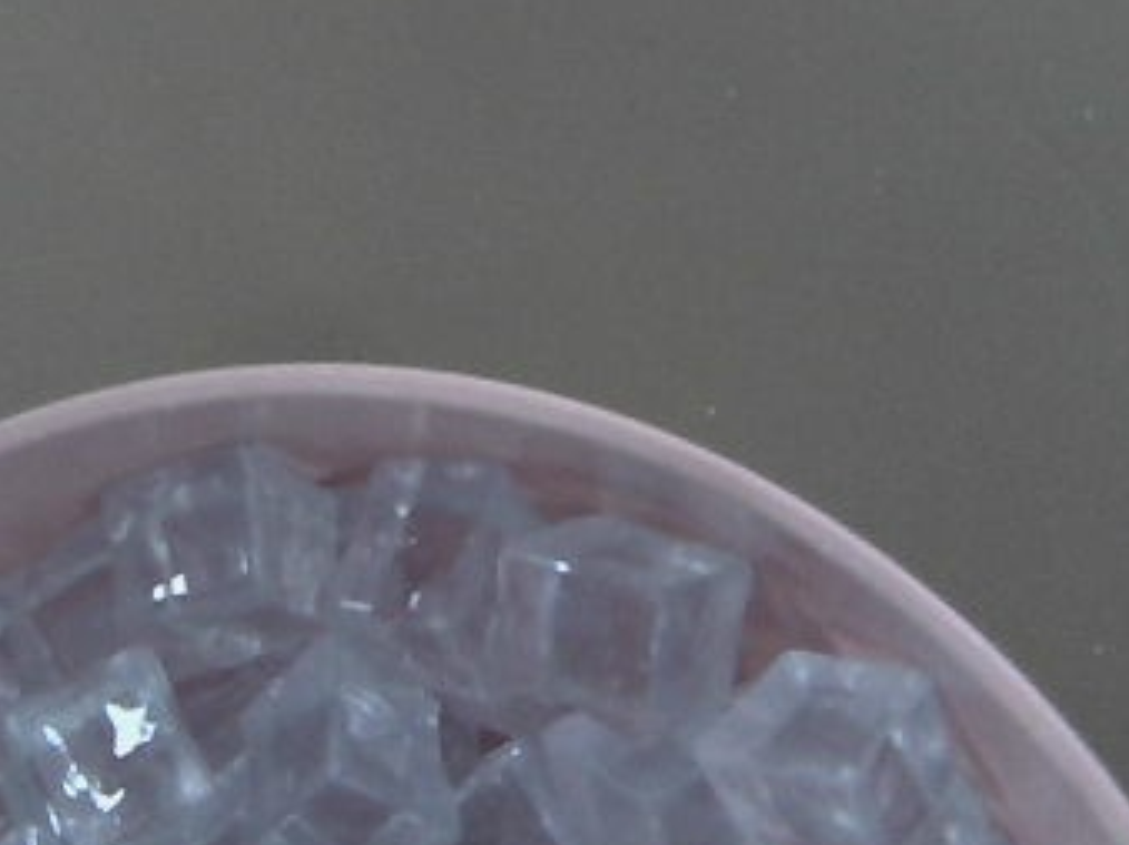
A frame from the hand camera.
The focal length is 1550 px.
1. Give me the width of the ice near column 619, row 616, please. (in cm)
2.9cm
